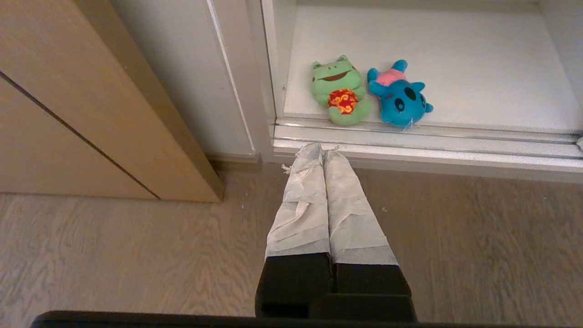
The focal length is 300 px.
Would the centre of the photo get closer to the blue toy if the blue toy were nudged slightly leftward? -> Yes.
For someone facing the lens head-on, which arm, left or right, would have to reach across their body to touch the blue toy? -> Right.
